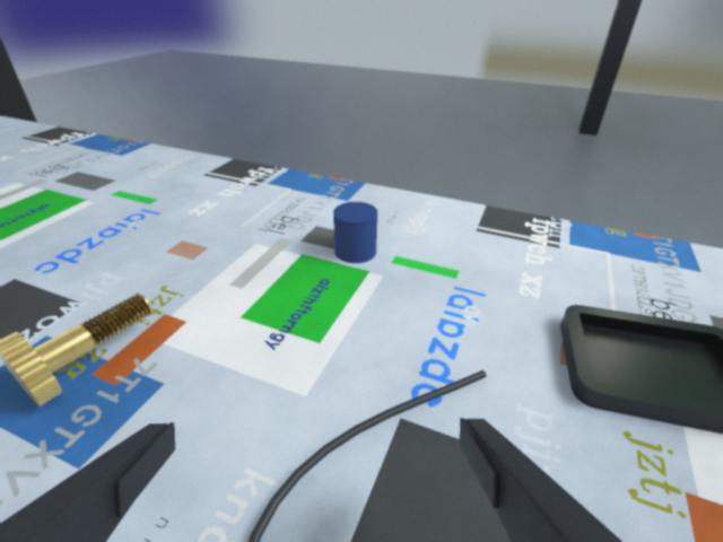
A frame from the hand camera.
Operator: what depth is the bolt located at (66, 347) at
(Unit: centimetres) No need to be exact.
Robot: 22 centimetres
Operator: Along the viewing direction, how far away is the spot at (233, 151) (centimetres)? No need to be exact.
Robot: 246 centimetres
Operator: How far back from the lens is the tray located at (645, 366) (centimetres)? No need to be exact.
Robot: 24 centimetres
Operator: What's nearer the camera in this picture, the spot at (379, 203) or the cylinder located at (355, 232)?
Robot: the cylinder located at (355, 232)
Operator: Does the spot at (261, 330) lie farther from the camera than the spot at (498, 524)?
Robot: yes
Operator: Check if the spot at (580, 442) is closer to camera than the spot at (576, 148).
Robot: yes
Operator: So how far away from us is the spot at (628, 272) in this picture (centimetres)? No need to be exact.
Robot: 32 centimetres
